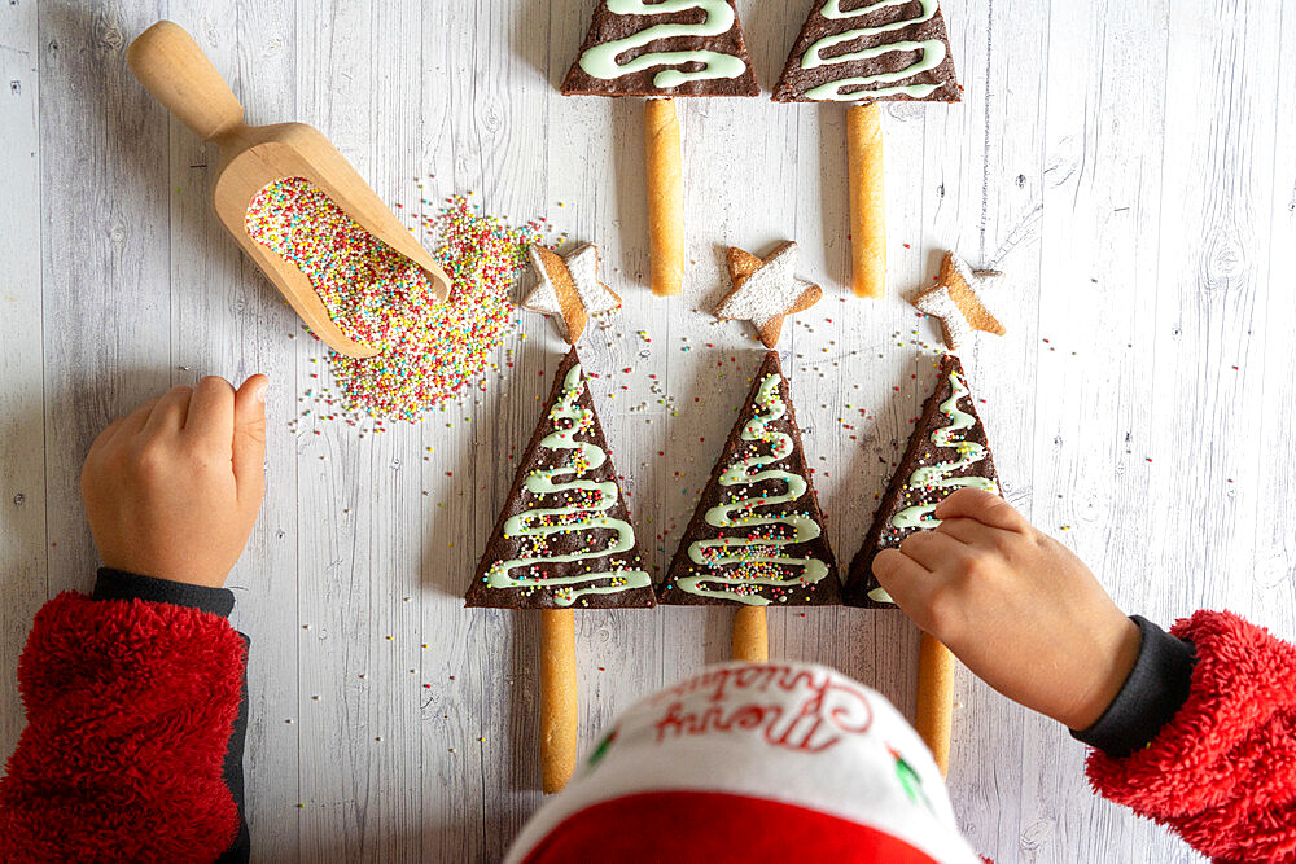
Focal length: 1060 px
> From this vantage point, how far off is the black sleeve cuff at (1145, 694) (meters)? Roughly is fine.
0.41
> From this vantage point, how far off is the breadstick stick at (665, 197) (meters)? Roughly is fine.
0.46
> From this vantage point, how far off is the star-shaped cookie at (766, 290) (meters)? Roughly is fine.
0.46
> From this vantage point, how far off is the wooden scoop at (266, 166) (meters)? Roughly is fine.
0.43
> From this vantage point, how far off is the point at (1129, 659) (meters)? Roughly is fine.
0.41
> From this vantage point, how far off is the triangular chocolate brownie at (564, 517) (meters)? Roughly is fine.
0.46
